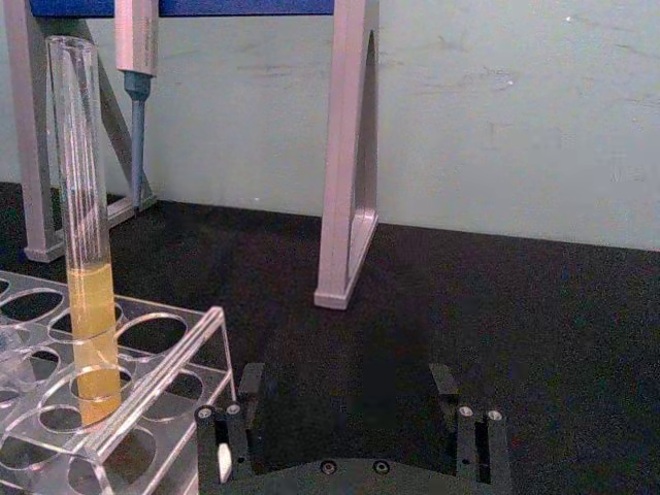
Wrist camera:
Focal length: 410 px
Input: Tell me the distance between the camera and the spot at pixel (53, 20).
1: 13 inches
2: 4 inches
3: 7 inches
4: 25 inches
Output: 1
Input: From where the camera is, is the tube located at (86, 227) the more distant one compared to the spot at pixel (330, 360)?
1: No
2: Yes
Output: 1
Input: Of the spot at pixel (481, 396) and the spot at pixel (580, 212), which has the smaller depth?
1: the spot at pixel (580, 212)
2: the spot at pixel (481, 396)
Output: 2
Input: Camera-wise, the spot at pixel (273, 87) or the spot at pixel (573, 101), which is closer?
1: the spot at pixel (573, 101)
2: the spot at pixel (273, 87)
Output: 1
